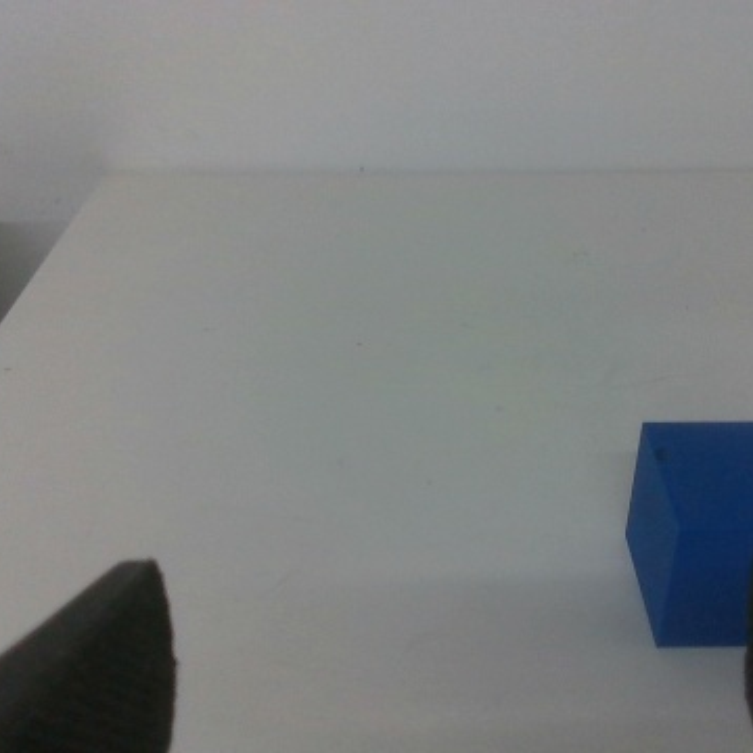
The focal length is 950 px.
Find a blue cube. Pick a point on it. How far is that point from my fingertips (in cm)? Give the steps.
Where the fingertips would meet: at (467, 623), depth: about 11.9 cm
Blue cube: at (733, 490), depth: about 27.9 cm
Ahead = object depth - fingertip depth = 27.9 - 11.9 = 16.0 cm
Right of the fingertips: about 8.3 cm
Down from the fingertips: about 0.2 cm
Total distance = sqrt(ahead^2 + right^2 + down^2) = sqrt(16.0^2 + 8.3^2 + 0.2^2) = 18.0 cm
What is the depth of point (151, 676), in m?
0.111
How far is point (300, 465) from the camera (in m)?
0.369
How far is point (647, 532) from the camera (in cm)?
30.3
